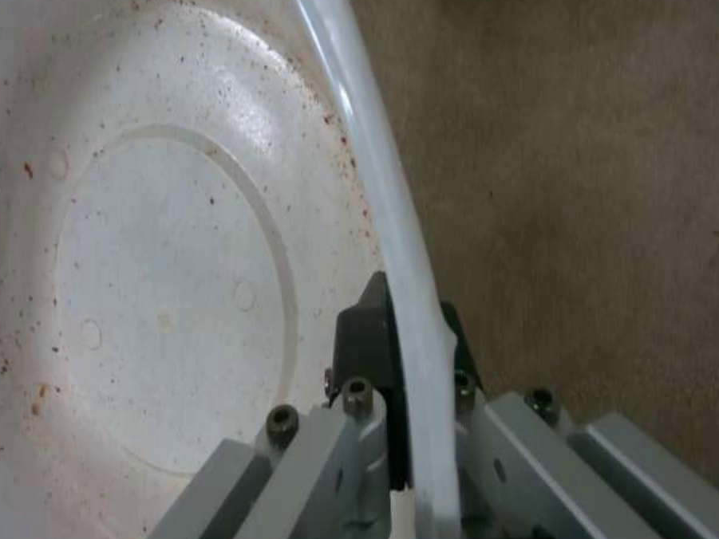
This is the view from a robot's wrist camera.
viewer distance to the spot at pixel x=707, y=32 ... 52.7 cm
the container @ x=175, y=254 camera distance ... 17.8 cm
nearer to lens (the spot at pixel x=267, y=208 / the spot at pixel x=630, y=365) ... the spot at pixel x=267, y=208
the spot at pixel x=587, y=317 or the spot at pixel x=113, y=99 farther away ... the spot at pixel x=587, y=317
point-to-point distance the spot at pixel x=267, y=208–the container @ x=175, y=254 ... 4.8 cm
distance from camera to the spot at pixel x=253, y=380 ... 17.9 cm
